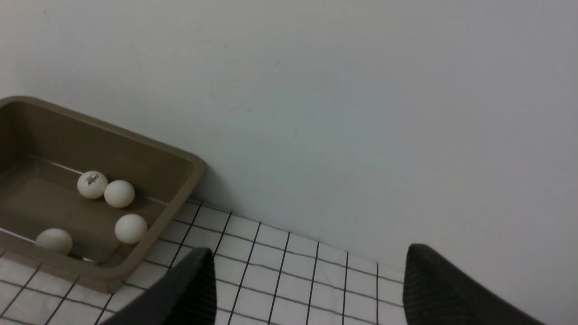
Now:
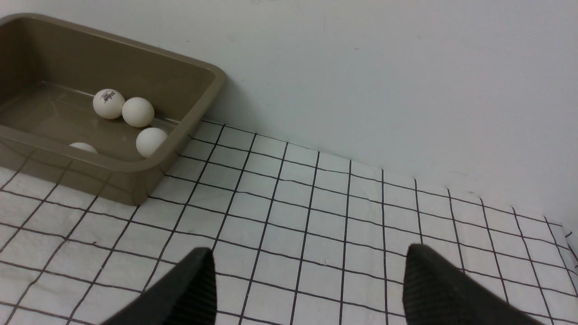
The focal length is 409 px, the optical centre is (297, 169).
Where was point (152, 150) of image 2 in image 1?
[130, 239]
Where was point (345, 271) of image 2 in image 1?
out of view
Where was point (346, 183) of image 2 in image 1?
[311, 267]
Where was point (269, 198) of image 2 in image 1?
[237, 285]
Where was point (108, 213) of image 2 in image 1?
[84, 301]
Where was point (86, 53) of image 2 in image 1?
[75, 135]
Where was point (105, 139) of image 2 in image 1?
[87, 220]
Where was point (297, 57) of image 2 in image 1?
[270, 155]
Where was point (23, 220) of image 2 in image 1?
[3, 308]
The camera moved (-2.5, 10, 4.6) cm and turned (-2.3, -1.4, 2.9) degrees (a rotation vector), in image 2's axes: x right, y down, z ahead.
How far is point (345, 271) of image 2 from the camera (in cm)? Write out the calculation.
Match in image 1: out of view, so can't triangulate
Depth by eye ≈ 45.1 cm
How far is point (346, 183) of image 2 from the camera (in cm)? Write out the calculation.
Match in image 1: (311, 267)
Lens distortion: small
Without the rotation = (311, 267) rotated by (2.3, 1.4, -2.9) degrees = (325, 249)
Disparity in y = 249 − 183 = 66 px
Pixels from centre = 249 − 169 = 80 px
Depth = (focal length × move down − pixels from centre × move ahead) / disparity = (409 × 10 − 80 × 4.6) / 66 = (4090 − 368) / 66 = 3722 / 66 = 56.4 cm
